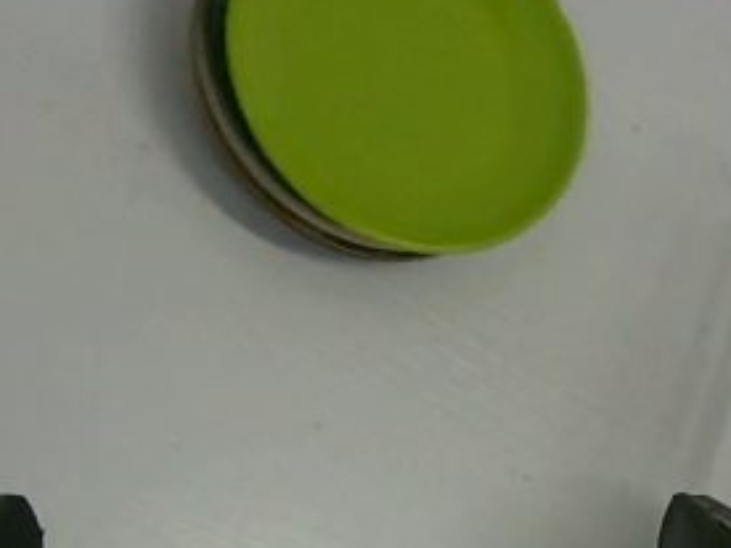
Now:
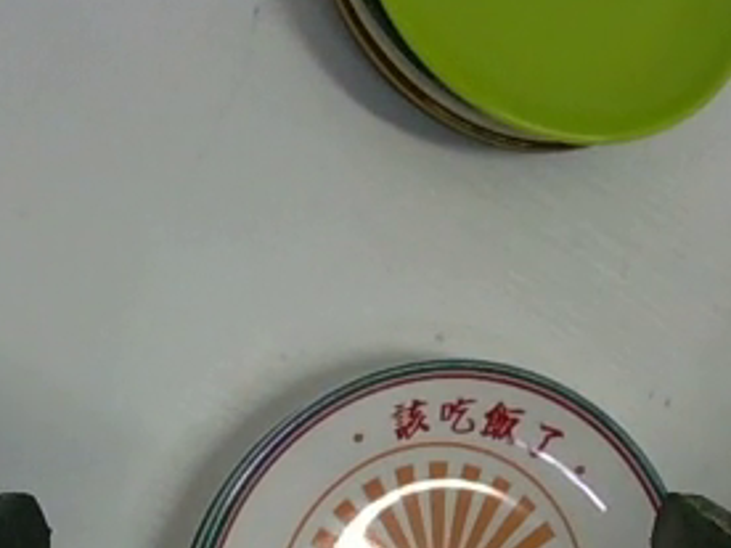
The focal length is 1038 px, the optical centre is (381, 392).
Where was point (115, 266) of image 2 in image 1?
[22, 371]
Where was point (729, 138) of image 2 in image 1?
[565, 246]
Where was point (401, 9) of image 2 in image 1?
[272, 143]
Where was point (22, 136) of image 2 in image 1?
out of view
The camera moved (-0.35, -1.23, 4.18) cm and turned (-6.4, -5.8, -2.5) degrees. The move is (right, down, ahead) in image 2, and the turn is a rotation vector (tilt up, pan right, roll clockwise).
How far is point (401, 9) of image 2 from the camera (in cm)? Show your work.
In image 1: (272, 143)
Lens distortion: small
Without the rotation = (272, 143) rotated by (6.4, 5.8, 2.5) degrees = (389, 16)
Disparity in x = 389 - 401 = -12 px
Pixels from centre = 389 - 381 = 8 px
Depth = (focal length × move right - pixels from centre × move ahead) / disparity = (1038 × (-0.35) - 8 × 4.18) / (-12) = (-363.3 - 33.44) / (-12) = -396.74 / (-12) = 33.1 cm
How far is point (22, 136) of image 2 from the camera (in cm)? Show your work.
In image 1: out of view, so can't triangulate
Estimated depth ≈ 31.4 cm
